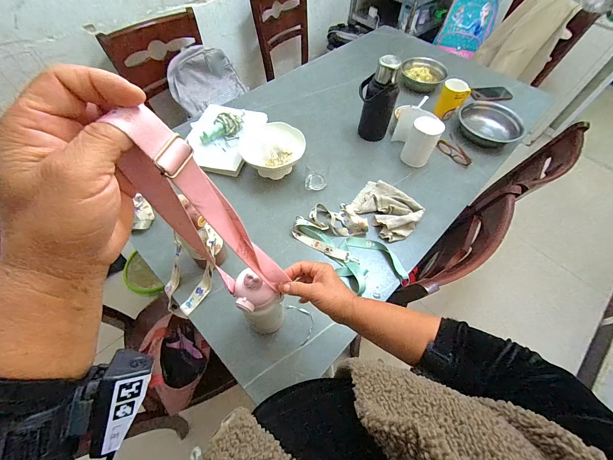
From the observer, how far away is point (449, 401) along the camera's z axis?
0.716 ft

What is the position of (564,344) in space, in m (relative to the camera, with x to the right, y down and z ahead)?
(1.247, 0.551, 1.307)

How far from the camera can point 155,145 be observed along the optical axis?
0.184 meters

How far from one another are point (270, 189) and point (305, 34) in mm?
1204

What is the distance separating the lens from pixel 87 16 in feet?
3.398

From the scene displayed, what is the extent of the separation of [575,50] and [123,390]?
224.2 cm

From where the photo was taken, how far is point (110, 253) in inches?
7.56

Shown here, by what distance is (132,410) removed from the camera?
0.676ft

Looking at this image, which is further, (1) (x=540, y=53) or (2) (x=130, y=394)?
(1) (x=540, y=53)

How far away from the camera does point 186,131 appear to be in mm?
907

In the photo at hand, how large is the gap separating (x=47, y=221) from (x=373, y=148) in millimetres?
884

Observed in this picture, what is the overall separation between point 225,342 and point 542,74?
183.0cm

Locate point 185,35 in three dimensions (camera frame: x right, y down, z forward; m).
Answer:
(-0.532, -0.855, 1.196)

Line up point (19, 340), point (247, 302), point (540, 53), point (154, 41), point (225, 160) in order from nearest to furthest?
point (19, 340)
point (247, 302)
point (225, 160)
point (154, 41)
point (540, 53)

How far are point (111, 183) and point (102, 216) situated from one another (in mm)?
21

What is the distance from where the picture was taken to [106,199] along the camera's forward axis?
0.164 metres

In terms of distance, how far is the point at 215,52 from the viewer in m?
1.219

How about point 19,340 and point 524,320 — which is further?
point 524,320

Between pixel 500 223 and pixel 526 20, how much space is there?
129.0cm

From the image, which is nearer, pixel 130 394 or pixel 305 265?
pixel 130 394

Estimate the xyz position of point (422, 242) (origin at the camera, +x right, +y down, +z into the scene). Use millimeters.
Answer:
(311, 34, 723)

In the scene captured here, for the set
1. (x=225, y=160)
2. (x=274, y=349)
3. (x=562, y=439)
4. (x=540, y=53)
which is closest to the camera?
(x=562, y=439)

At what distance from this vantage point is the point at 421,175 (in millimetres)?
850
